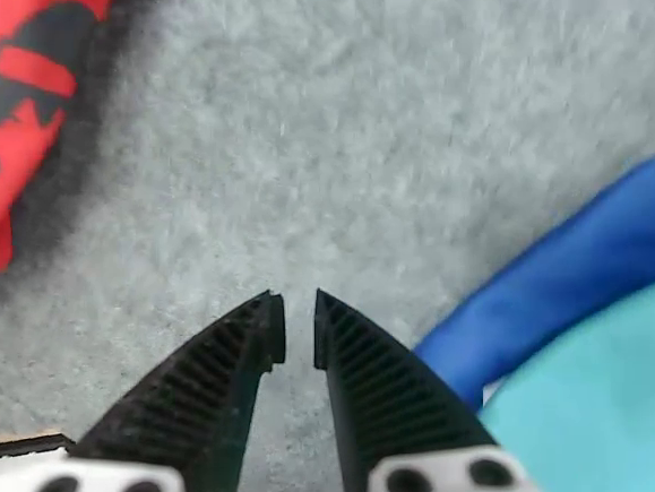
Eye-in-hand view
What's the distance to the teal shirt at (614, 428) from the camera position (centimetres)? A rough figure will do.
Approximately 22 centimetres
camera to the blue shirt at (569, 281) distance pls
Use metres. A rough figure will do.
Approximately 0.22 metres
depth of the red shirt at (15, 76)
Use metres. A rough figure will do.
Approximately 0.17 metres
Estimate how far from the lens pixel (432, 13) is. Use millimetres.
Approximately 191 millimetres
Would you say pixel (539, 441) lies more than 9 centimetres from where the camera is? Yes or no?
Yes
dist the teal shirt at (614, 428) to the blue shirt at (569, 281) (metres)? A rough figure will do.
Approximately 0.06 metres
